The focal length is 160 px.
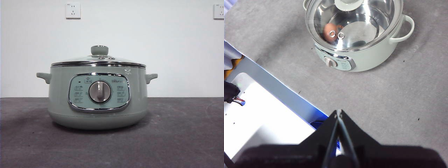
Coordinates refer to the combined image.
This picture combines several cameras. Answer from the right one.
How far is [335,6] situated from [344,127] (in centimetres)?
45.6

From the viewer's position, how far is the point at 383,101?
1.426 ft

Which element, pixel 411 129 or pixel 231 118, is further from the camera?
pixel 231 118

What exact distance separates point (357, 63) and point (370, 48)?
0.061 metres

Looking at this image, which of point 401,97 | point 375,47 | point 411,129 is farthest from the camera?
point 401,97

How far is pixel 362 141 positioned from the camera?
82mm

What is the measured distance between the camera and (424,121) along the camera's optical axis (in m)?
0.395

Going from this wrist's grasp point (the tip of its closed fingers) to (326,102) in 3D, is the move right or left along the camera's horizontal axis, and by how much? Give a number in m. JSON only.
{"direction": "left", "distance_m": 0.036}

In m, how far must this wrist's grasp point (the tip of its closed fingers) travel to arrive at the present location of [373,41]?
0.258

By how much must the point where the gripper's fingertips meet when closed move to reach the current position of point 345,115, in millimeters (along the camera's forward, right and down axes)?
(-15, 5, -2)

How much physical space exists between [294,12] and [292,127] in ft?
1.441

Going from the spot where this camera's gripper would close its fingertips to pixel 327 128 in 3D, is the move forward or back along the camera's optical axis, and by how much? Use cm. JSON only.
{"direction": "back", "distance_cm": 3.8}

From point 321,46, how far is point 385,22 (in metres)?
0.194

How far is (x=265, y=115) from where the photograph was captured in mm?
557

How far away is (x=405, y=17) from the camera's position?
369 mm

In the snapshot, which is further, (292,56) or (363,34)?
(292,56)

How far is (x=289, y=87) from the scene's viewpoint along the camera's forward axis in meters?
0.517

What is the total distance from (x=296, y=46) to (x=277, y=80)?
0.143 m

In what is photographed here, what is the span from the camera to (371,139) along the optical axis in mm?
86

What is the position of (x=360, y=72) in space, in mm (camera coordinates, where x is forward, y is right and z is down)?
(478, 66, -32)

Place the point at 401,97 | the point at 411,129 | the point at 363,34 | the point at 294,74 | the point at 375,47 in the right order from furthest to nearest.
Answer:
the point at 294,74, the point at 363,34, the point at 401,97, the point at 411,129, the point at 375,47

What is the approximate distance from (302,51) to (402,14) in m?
0.336

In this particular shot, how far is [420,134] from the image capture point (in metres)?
0.388

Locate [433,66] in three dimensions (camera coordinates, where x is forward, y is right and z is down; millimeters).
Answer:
(435, 258, -48)

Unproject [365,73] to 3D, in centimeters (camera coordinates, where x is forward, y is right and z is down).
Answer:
(47.3, 8.0, -2.8)

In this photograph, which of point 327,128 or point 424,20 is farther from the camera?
point 424,20

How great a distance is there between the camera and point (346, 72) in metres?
0.489
